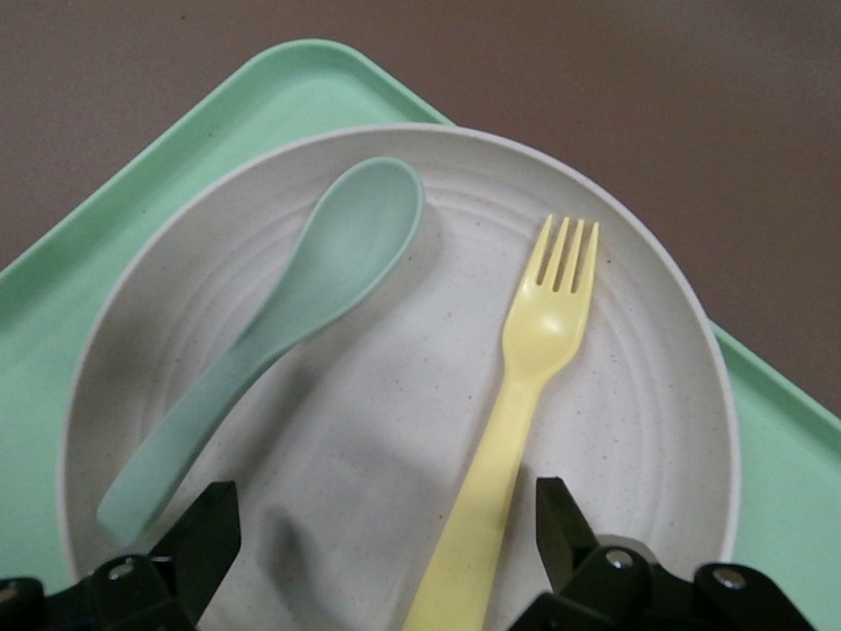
Query: What's the planar correction from the current tool axis to the plate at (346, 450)? No need to be exact. Say it as you would aloud.
Result: left fifteen millimetres; up sixteen millimetres
Query: What's the planar correction from the current tool axis to the fork? No need to be exact. Say it as you would aloud.
Result: right fifty-three millimetres; up sixty-two millimetres
Query: What's the planar correction from the current tool axis to the tray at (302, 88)? No need to be exact. Say it as you would aloud.
Result: left thirty-nine millimetres; up one hundred forty-nine millimetres
Query: What's the planar correction from the current tool axis to the spoon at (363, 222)? No need to be exact. Say it as you would aloud.
Result: left ten millimetres; up ninety-one millimetres
Query: How far must I push the gripper forward so the fingertips line up with the fork? No need to be exact. Say it as you would aloud.
Result: twelve millimetres
Query: What's the approach-axis offset to the plate from the fingertips? No need to be exact. Say it as you would aloud.
Result: six millimetres
